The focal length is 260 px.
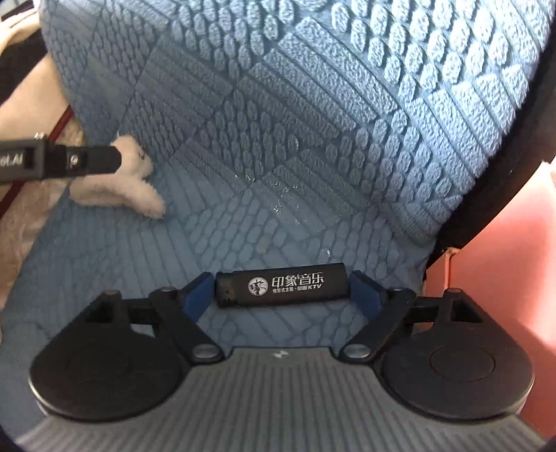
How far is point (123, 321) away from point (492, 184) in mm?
167

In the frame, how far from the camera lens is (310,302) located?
156mm

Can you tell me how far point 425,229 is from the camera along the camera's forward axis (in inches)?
5.89

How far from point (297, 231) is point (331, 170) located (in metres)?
0.050

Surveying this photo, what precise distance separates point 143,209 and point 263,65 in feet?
0.449

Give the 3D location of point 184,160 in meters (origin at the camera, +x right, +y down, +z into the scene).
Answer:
(-0.081, -0.045, 0.204)

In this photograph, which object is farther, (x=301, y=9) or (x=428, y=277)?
(x=428, y=277)

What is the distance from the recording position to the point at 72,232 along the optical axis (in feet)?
0.622

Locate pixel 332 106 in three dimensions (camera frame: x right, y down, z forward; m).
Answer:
(0.026, -0.054, 0.122)

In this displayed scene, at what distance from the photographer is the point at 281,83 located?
0.123 metres

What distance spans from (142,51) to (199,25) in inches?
2.12

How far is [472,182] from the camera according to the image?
0.356 ft

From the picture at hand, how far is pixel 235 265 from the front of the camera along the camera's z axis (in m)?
0.171

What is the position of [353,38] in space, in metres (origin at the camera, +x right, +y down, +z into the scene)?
(0.031, -0.075, 0.089)

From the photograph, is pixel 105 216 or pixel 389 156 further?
pixel 105 216

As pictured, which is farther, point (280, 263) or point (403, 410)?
point (280, 263)

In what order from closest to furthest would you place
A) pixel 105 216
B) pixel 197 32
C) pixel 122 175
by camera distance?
pixel 197 32
pixel 122 175
pixel 105 216

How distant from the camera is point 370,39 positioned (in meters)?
0.086

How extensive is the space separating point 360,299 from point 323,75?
0.356ft

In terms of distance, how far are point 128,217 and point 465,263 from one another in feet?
0.815

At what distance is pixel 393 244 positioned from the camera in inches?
6.46

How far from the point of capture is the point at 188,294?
0.095m

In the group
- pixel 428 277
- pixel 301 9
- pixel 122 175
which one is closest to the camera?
pixel 301 9
